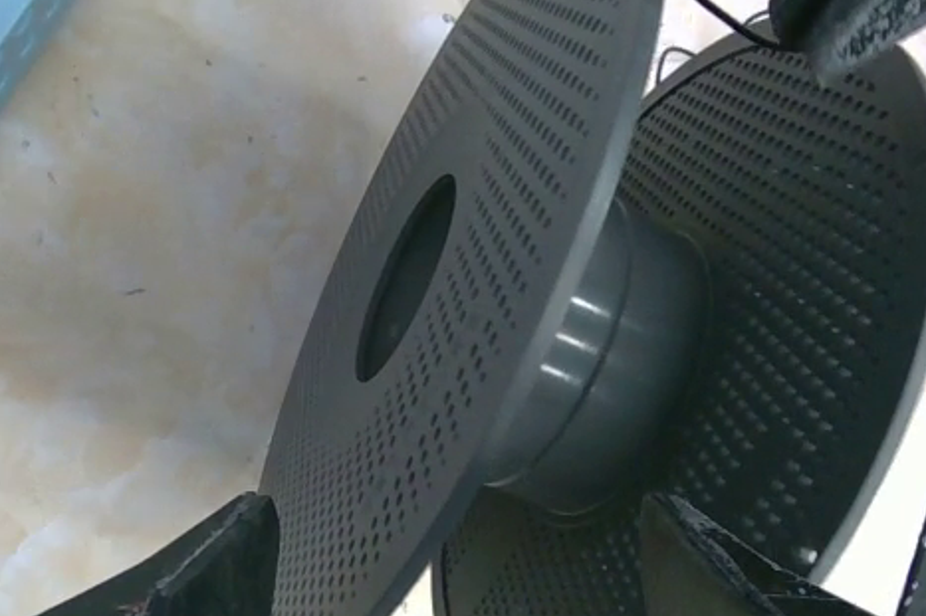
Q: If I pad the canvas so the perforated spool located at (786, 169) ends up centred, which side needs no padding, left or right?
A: left
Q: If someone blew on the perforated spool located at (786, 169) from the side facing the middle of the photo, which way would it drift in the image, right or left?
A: right
